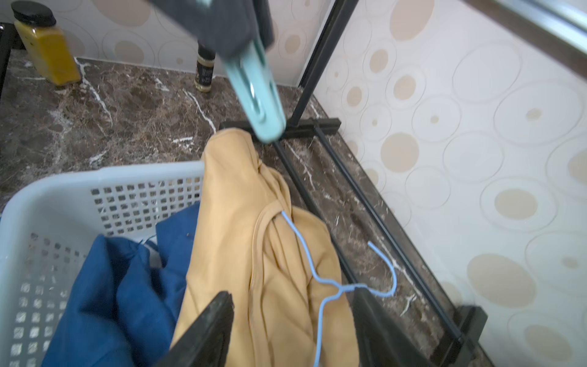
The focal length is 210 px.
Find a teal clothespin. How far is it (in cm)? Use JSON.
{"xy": [247, 68], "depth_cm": 8.2}
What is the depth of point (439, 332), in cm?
41.6
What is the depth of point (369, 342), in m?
0.08
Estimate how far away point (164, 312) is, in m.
0.15
